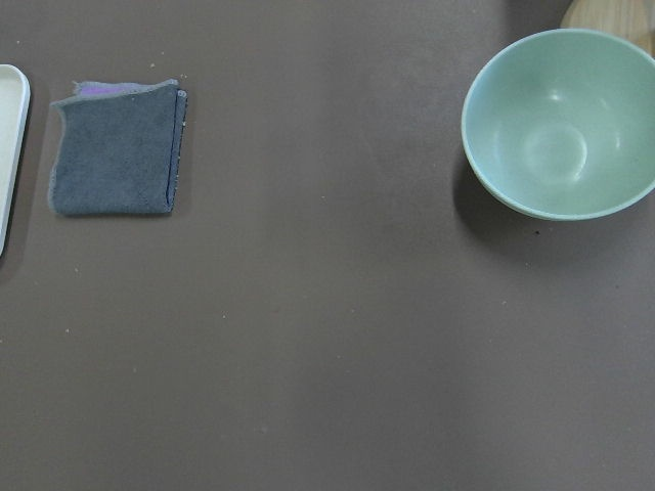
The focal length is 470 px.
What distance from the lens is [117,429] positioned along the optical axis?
1.313 feet

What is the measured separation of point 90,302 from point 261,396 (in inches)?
7.18

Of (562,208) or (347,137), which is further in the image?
(347,137)

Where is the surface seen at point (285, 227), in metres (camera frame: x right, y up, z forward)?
(-0.037, 0.014, 0.401)

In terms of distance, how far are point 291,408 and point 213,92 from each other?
290 millimetres

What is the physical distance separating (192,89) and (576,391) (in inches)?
16.04

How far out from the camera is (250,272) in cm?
40.0

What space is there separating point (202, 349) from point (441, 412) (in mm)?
198

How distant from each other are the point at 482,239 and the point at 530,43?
143 mm

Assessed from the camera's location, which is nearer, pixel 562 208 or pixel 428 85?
pixel 562 208

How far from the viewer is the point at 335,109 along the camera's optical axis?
0.41 m

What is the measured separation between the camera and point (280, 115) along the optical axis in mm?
421

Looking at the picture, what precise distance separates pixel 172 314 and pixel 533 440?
0.30m

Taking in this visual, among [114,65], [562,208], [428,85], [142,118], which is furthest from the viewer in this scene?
[114,65]

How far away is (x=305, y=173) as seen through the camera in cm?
40.6

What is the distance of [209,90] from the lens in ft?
1.45

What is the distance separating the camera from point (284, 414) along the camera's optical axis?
37.2cm

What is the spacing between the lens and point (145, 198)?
0.42m

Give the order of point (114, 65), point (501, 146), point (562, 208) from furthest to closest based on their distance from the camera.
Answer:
point (114, 65) > point (501, 146) > point (562, 208)

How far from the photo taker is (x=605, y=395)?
32.7 cm

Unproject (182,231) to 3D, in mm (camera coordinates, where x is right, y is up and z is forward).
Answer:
(-130, 11, 421)

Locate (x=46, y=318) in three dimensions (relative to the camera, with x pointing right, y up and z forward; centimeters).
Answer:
(-26.0, -6.9, 43.5)

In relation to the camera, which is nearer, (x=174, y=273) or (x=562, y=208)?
(x=562, y=208)
